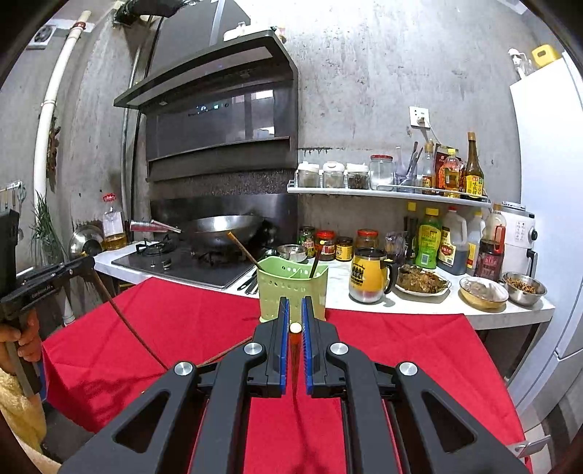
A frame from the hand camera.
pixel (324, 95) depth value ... 77.5 centimetres
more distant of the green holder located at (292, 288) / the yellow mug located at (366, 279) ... The yellow mug
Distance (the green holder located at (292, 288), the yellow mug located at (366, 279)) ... 21.7 centimetres
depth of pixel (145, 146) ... 107.9 centimetres
